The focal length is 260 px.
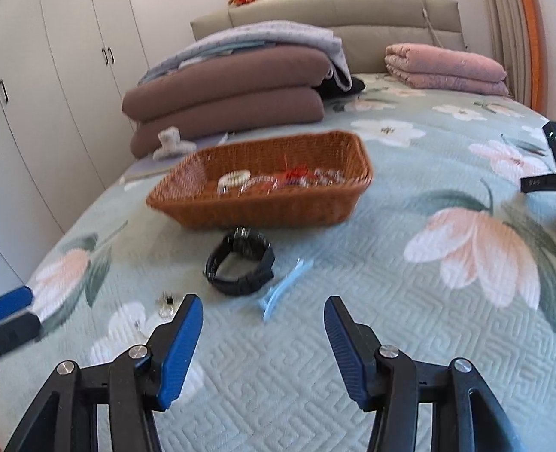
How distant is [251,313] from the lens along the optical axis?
236mm

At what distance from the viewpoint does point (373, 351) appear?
0.08 metres

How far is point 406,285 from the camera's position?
0.22 m

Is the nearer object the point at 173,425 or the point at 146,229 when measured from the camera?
the point at 173,425

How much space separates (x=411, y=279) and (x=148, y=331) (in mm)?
267

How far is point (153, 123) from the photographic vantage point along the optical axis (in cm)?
70.9

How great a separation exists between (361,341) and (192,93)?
0.76m

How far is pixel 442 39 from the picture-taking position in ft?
3.89

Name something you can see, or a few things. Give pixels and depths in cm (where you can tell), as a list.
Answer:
- wicker basket (321,209): 29.2 cm
- black watch (241,261): 29.2 cm
- light blue hair clip (285,286): 25.0 cm
- wardrobe (8,76)

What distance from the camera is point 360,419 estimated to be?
14.1cm

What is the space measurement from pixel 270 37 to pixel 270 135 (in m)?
0.32

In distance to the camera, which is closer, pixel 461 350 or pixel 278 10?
pixel 461 350

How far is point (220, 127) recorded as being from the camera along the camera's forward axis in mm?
698

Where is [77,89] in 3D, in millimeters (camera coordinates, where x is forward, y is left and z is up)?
(1042, 1139, 805)

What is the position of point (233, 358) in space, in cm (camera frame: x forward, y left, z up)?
(19.9, 3.6, -11.1)

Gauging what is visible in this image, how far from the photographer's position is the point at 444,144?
1.507 ft

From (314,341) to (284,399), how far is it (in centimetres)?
5.5
